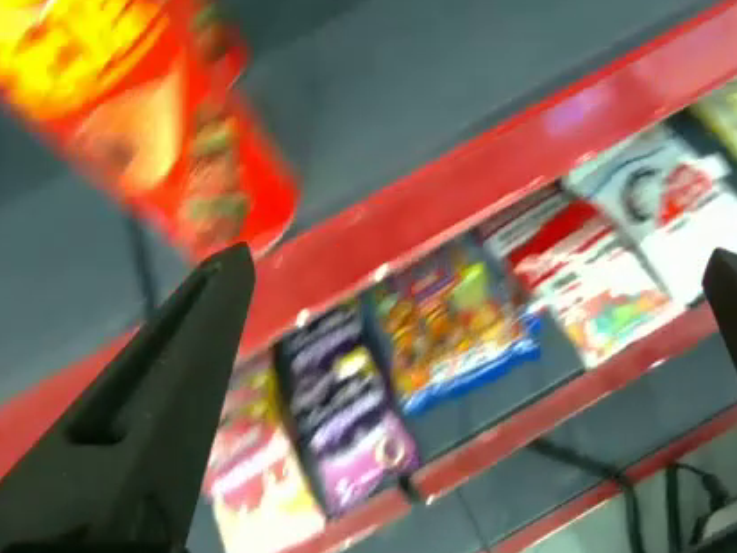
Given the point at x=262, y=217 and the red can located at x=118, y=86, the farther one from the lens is the point at x=262, y=217.
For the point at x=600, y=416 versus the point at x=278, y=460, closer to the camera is the point at x=278, y=460.
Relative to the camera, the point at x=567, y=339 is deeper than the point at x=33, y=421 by 13 inches.
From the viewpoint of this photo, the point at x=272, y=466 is 26 inches away.
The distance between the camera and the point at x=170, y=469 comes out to 4 inches.
